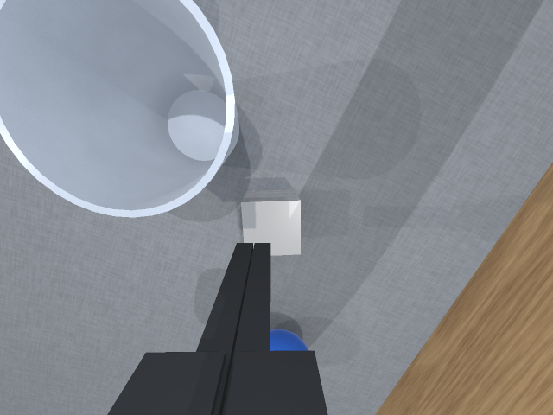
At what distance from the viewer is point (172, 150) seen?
0.594ft

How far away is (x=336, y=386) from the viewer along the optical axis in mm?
270

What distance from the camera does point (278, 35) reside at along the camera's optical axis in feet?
0.575

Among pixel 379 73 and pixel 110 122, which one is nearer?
pixel 110 122

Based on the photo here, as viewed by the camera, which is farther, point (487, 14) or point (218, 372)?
point (487, 14)

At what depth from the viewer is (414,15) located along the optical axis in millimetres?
174

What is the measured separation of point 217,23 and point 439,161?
0.713ft

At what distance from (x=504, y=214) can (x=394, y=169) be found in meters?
0.121

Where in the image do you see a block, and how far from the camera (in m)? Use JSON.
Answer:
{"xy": [273, 220], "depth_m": 0.169}

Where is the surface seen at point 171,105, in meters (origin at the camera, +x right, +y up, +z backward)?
(-0.084, 0.082, -0.182)

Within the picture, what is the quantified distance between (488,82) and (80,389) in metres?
0.513

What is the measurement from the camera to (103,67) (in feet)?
0.375

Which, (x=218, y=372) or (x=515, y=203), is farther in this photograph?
(x=515, y=203)

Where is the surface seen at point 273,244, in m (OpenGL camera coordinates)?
(-0.002, -0.028, -0.174)

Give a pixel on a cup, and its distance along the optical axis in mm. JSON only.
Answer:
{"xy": [116, 100], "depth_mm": 131}

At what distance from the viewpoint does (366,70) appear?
18.3cm

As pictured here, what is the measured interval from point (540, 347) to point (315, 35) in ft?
1.877

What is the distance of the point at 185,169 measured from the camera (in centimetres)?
16.2

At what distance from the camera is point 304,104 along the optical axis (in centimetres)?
18.9
